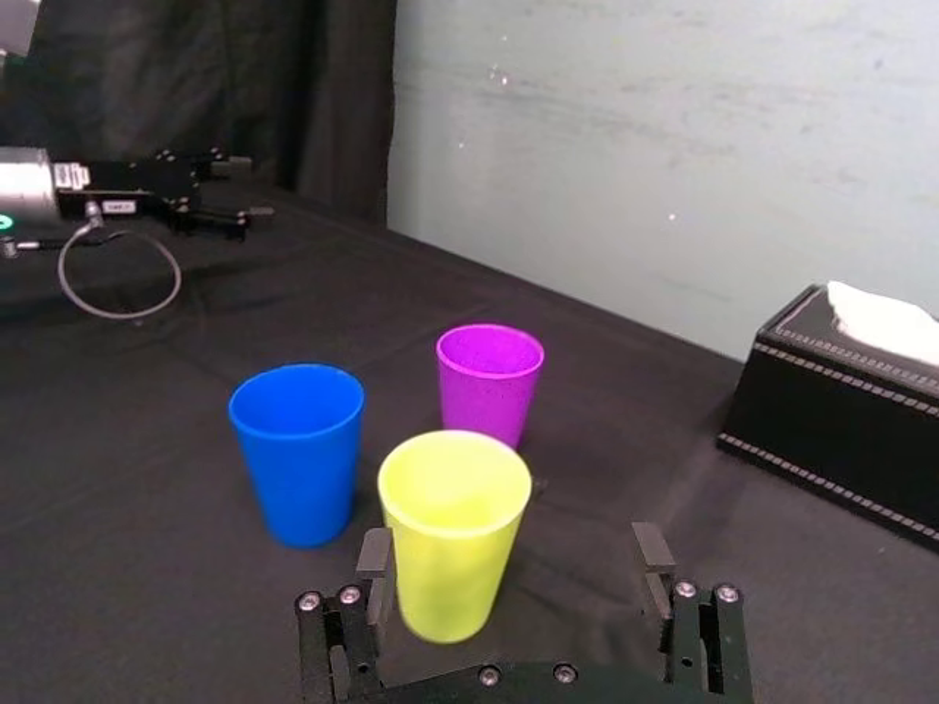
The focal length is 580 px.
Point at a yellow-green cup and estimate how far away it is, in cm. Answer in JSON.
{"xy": [455, 487], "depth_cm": 27.8}
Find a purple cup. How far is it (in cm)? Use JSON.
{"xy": [474, 396], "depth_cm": 32.8}
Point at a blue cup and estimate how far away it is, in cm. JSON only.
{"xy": [295, 414], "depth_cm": 32.2}
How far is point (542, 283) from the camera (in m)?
0.96
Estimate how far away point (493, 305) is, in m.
0.59
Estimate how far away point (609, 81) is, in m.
0.78
